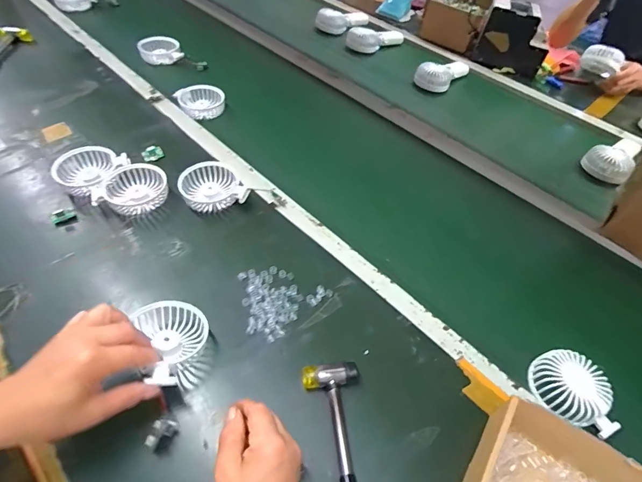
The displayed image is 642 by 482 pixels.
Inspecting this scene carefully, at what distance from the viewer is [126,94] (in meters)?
0.788

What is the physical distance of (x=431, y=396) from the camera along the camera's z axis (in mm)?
452

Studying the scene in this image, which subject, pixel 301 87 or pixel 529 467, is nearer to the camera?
pixel 529 467

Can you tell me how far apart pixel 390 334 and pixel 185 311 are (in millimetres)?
256

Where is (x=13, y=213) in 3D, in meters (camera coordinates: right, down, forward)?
(-0.455, -0.041, 0.575)

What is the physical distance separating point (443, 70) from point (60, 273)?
91.8cm

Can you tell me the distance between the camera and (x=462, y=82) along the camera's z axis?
1.027 meters

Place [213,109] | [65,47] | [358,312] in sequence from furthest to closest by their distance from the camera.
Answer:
[65,47], [213,109], [358,312]

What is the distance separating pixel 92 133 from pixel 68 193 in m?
0.165

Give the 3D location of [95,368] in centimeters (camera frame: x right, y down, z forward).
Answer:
(-19.6, 11.1, 33.9)

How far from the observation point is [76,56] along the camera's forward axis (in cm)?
87.2

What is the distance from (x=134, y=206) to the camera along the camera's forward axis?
22.84 inches

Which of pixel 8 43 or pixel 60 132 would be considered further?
pixel 8 43

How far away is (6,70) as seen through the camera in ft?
2.663

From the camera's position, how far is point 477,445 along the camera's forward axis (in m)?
0.420

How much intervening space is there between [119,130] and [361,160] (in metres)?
0.548

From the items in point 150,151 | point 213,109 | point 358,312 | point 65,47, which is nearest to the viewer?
point 358,312

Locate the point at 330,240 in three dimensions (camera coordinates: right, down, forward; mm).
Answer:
(14, 0, 591)

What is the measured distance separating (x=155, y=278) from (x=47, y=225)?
19.4cm

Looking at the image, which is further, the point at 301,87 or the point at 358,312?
the point at 301,87

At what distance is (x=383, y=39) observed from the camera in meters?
1.103

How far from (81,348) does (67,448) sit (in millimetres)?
178

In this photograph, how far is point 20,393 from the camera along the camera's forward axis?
1.039 ft
